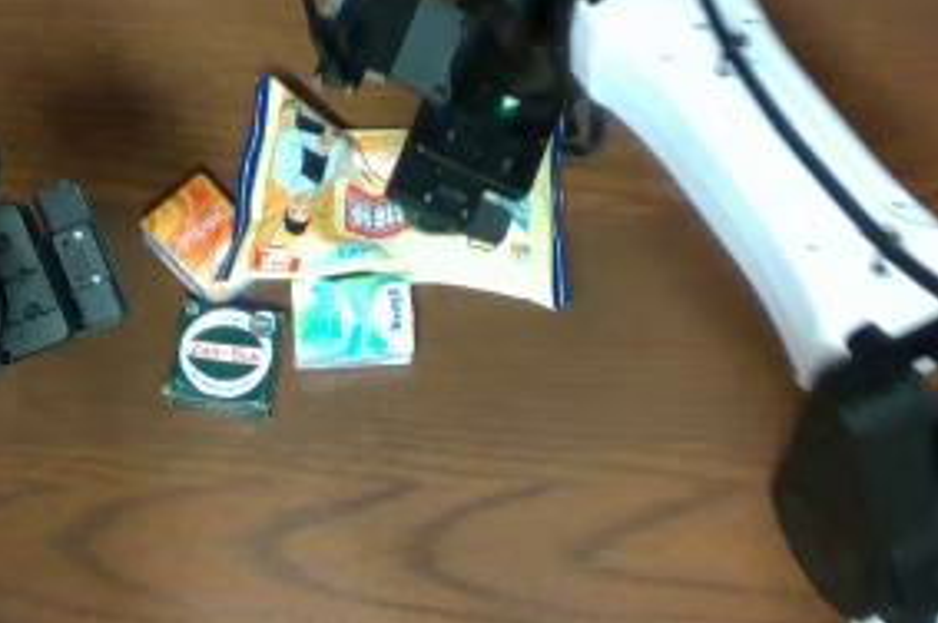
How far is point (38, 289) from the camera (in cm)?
64.7
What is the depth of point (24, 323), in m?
0.65
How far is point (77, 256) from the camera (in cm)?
66.3
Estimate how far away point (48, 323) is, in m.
0.65
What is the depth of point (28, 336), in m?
0.65
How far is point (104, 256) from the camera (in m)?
0.66
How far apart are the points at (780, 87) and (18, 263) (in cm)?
32.0
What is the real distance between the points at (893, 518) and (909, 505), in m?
0.007
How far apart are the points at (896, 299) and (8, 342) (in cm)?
36.3
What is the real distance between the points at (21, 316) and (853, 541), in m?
0.35
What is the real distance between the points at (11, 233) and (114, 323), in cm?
5.9
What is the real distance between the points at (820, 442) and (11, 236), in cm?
34.1
